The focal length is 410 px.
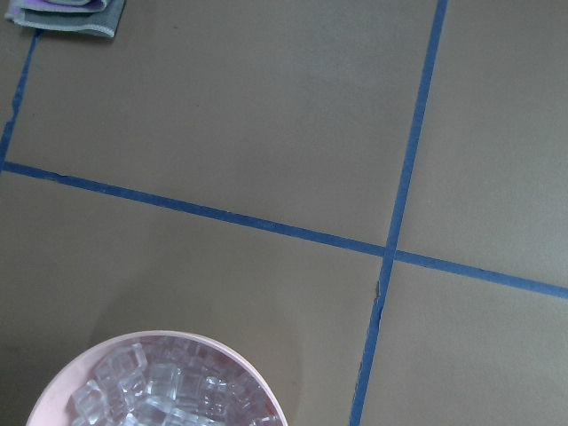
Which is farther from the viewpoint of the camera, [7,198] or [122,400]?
[7,198]

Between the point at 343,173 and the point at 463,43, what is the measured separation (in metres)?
0.182

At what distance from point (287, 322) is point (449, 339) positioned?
154 mm

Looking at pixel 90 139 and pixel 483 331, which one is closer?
pixel 483 331

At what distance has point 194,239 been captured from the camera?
0.404 meters

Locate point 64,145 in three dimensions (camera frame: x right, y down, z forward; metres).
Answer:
(-0.224, -0.068, 0.416)

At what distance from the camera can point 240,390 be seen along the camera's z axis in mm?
339

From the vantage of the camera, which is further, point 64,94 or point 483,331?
point 64,94

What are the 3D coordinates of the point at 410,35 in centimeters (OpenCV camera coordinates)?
(12.8, -18.0, 42.0)

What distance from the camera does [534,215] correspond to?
39.9cm

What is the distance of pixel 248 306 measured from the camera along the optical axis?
39.6 centimetres

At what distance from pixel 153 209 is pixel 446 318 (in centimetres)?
30.4

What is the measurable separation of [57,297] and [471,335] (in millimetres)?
402

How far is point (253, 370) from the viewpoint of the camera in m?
0.302

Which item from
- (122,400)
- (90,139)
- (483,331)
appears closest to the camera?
(122,400)

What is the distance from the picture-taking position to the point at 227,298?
397 mm

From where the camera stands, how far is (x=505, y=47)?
41.6cm

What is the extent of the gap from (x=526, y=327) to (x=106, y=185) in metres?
0.432

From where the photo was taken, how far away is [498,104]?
41.0 centimetres

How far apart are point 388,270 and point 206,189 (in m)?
0.195

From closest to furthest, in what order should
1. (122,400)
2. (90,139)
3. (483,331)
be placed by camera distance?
(122,400) → (483,331) → (90,139)

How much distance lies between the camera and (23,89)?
1.389 ft

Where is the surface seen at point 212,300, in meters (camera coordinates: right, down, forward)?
(-0.070, 0.086, 0.397)
